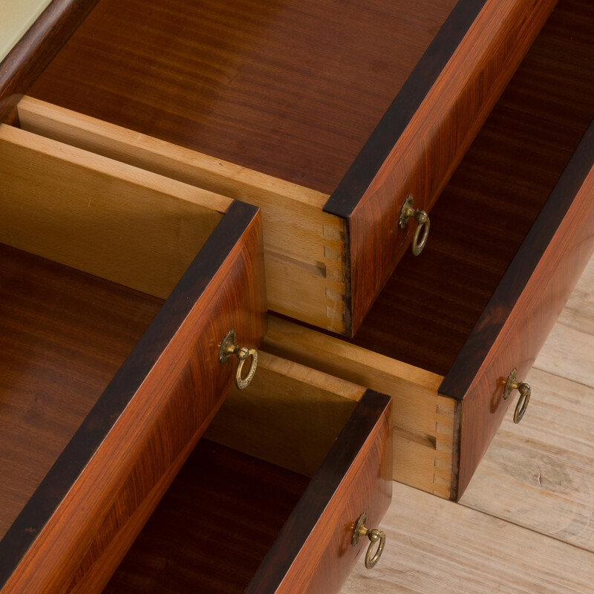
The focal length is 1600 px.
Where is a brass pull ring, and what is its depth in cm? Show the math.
Position in the image: (419, 224)
Endpoints: (408, 197), (422, 251)
Span in the image = √((422 − 408)² + (251 − 197)²) = 56 px
Physical span ≈ 4.5 cm
Depth = focal length × physical span / span in the image = 1600 × 4.5 / 56 = 128.6 cm
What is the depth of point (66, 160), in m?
1.196
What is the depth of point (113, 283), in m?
1.315
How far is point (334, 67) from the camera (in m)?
1.305
